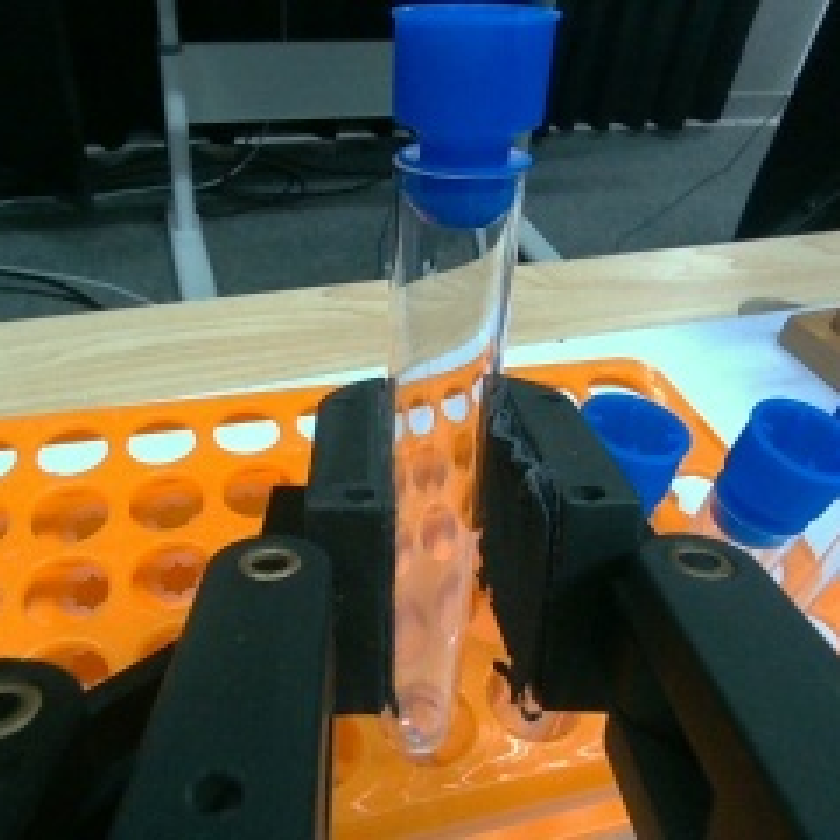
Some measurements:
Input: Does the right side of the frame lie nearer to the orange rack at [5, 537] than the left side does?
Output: No
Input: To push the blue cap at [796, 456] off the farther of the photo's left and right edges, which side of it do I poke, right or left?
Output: Right
